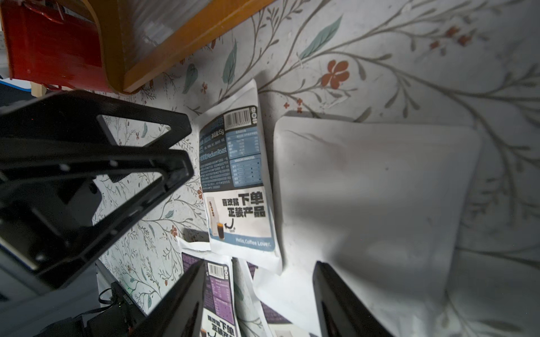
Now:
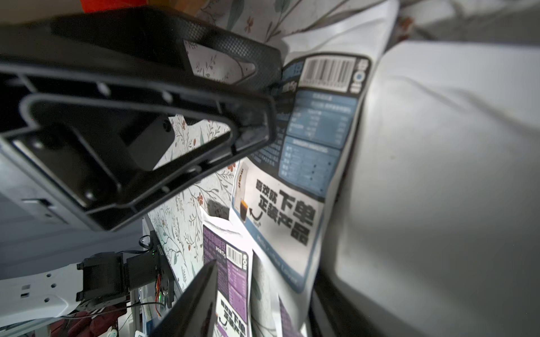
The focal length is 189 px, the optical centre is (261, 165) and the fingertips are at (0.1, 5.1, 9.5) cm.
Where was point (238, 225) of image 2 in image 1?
[217, 244]
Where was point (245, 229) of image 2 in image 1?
[224, 243]
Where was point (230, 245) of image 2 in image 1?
[211, 263]
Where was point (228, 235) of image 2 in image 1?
[208, 254]
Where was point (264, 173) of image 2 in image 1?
[225, 192]
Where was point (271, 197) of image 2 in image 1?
[234, 203]
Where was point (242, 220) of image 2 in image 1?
[221, 238]
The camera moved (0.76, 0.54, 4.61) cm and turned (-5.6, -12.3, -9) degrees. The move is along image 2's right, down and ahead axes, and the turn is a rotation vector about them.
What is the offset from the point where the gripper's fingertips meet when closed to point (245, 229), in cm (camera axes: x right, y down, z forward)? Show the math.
In image 1: (224, 243)
Lens distortion: small, but non-square pixels can throw off triangulation
Depth ≈ 12.2 cm
Right of the camera ≈ -1.1 cm
Down from the camera ≈ 3.8 cm
From the fingertips = (right, down, depth) − fingertips = (-1.1, 3.8, 12.2) − (0.1, 5.1, 9.5) = (-1.2, -1.3, 2.7) cm
Would closing now pinch that exact spot? no
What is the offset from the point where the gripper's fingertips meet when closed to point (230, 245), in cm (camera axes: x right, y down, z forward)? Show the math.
In image 1: (211, 263)
Lens distortion: small, but non-square pixels can throw off triangulation
Depth ≈ 16.0 cm
Right of the camera ≈ -2.6 cm
Down from the camera ≈ 6.4 cm
From the fingertips = (right, down, depth) − fingertips = (-2.6, 6.4, 16.0) − (0.1, 5.1, 9.5) = (-2.7, 1.3, 6.5) cm
Would closing now pinch that exact spot? no
